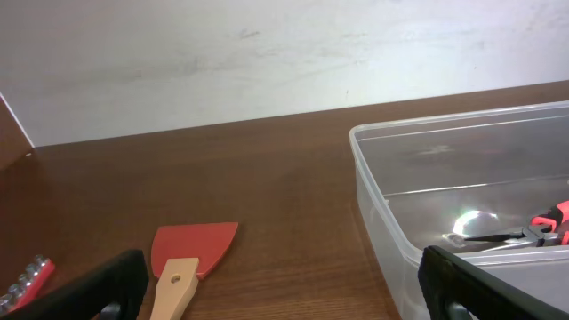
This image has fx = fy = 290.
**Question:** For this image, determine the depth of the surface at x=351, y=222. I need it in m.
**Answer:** The surface at x=351, y=222 sits about 0.336 metres away.

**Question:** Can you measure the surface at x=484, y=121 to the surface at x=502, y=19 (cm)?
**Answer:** roughly 37.3 centimetres

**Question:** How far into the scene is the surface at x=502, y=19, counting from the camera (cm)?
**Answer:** Looks like 54.1 centimetres.

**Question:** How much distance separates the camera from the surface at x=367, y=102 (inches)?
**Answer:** It's about 24.2 inches away.

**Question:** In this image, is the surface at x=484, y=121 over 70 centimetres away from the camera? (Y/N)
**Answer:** N

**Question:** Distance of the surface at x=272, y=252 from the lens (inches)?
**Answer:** I'd say 12.3 inches.

